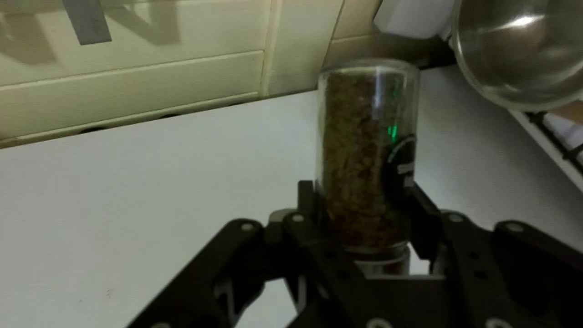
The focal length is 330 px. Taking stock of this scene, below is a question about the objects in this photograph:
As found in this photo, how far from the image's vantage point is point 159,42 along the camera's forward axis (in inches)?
16.08

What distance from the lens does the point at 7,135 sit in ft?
1.389

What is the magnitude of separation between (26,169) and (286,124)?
29.8cm

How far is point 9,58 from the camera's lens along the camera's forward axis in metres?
0.351

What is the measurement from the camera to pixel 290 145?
0.438 meters

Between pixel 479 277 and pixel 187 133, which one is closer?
pixel 479 277

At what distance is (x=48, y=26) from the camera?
0.342 meters

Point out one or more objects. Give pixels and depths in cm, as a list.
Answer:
- dark label [401, 169]: 13.0 cm

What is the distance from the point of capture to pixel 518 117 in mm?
452

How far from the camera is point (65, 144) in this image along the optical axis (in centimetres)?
38.0

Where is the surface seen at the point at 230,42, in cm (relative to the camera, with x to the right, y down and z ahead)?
(-8.6, -16.6, 45.2)

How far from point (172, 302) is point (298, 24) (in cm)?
43.9

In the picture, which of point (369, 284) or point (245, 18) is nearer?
point (369, 284)

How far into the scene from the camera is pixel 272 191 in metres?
0.397

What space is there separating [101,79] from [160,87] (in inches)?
2.84

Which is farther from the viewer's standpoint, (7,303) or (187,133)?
(187,133)

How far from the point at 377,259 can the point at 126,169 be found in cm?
33.2

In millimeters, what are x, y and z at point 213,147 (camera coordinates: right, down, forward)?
(-99, -22, 413)
